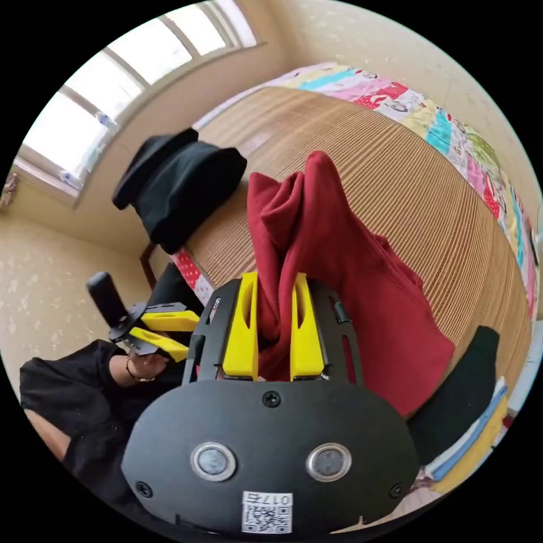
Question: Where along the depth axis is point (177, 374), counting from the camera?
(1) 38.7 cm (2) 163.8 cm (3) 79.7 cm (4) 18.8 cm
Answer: (1) 38.7 cm

